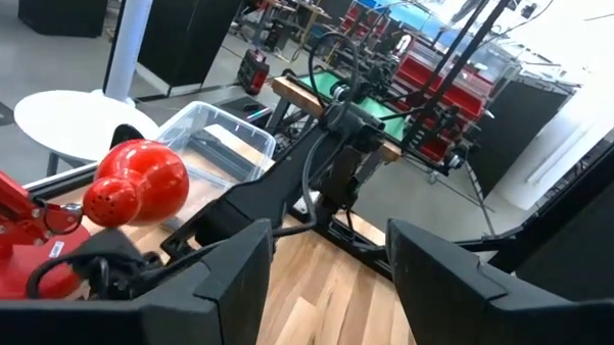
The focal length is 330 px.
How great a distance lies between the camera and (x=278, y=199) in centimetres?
33.0

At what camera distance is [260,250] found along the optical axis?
85mm

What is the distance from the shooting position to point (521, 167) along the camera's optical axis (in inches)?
193.82

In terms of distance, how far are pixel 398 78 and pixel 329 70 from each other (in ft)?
3.565

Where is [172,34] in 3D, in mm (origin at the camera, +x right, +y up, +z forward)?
(-1218, 1249, 2974)

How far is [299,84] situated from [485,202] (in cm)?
411.4

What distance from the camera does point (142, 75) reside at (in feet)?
10.259

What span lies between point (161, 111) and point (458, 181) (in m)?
4.432

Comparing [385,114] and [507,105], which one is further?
[507,105]

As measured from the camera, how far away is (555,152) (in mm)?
4674

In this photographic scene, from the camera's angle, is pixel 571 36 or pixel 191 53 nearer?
pixel 191 53

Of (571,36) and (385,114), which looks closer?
(385,114)

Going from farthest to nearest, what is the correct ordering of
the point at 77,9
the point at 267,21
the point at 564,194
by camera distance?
the point at 267,21, the point at 77,9, the point at 564,194

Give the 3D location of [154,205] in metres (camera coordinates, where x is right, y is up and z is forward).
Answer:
(-0.193, -0.042, 0.416)

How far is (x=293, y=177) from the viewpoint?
0.348 m

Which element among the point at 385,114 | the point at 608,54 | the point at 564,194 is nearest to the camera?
the point at 564,194

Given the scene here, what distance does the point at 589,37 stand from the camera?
4.232 metres

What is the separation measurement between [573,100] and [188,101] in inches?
193.11

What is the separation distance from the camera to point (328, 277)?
2.173ft

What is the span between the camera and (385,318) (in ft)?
2.095

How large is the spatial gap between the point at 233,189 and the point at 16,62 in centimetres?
289.4

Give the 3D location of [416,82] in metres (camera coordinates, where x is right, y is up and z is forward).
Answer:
(1.102, 0.913, 3.361)

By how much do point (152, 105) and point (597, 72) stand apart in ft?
17.462
